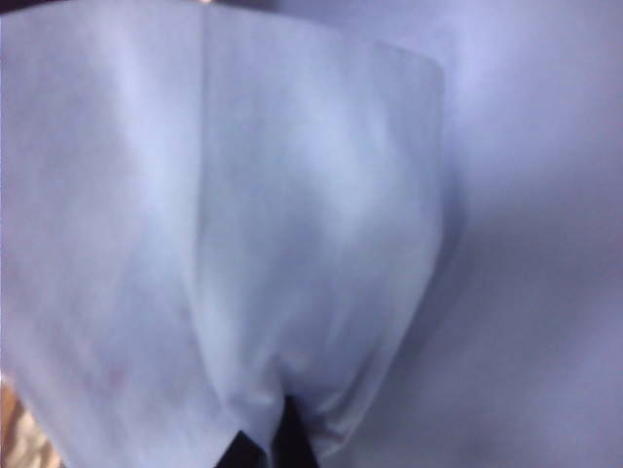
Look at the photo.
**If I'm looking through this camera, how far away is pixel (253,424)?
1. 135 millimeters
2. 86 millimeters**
2

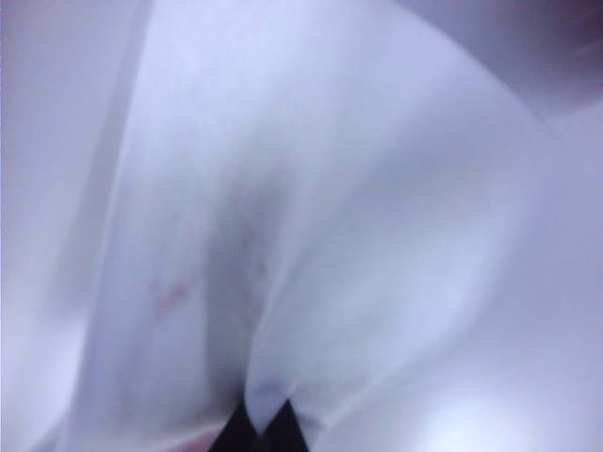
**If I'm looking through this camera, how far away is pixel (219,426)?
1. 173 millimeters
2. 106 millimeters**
2

